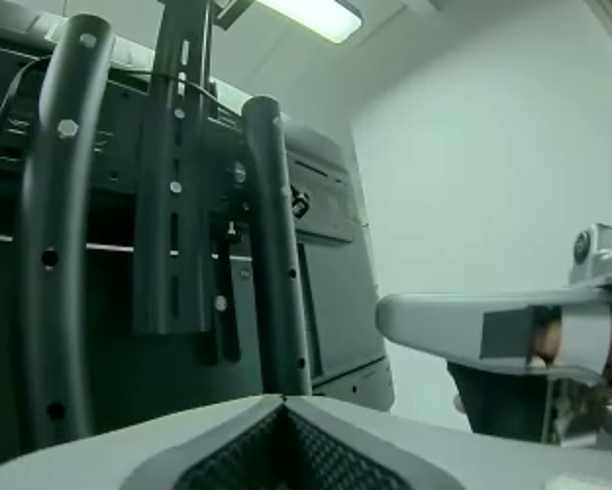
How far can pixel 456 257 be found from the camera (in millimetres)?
1251

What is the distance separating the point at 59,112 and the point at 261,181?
0.201m

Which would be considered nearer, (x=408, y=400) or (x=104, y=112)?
(x=104, y=112)

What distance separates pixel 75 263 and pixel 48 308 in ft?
0.107

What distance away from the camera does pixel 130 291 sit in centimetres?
25.4

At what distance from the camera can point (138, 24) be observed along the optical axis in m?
1.307

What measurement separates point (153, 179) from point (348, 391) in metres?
0.444

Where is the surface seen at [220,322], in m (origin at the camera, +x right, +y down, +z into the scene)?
(-0.096, 0.088, 0.319)

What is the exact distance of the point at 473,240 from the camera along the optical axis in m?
1.197

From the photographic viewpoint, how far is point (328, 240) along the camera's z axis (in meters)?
0.468

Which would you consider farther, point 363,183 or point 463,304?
point 363,183

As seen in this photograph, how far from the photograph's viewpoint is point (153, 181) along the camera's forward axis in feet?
0.814

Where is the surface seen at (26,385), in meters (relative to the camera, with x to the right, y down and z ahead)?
(-0.157, 0.080, 0.115)

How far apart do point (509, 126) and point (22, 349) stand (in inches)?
59.48

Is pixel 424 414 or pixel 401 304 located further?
pixel 424 414

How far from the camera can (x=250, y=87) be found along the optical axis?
2002mm

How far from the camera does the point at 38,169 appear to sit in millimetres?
143
